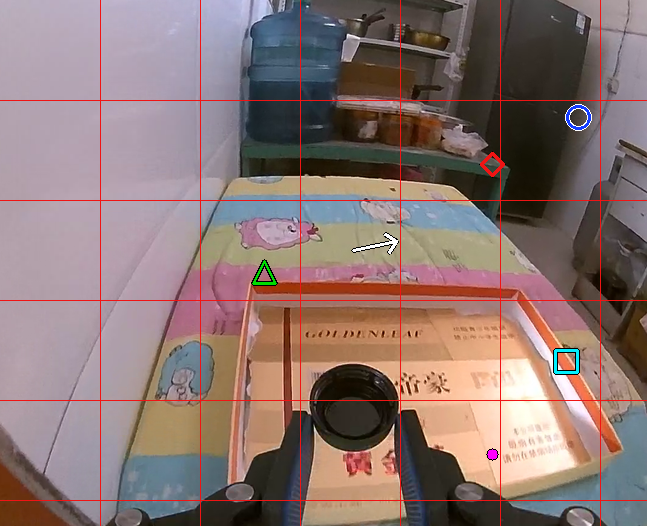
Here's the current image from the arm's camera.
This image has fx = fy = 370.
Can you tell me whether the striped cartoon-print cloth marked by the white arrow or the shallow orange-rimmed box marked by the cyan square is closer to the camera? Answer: the shallow orange-rimmed box
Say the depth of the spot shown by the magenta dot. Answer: 23.3 cm
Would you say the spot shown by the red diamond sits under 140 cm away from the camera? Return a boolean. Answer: true
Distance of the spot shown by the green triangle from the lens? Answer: 43.6 cm
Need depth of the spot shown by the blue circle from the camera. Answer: 182.8 cm
